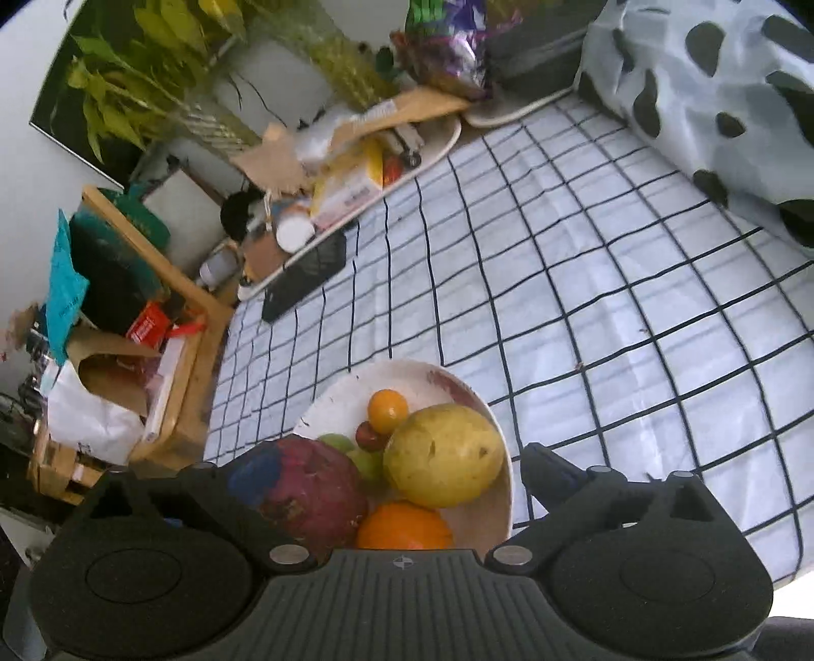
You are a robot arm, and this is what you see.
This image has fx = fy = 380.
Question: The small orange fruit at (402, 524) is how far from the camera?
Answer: 0.176 metres

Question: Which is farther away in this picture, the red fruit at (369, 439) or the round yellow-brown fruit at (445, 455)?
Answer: the red fruit

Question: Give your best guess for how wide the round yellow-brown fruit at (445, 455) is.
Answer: 0.055 metres

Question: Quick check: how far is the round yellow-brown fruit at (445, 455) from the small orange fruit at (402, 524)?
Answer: 0.045 metres

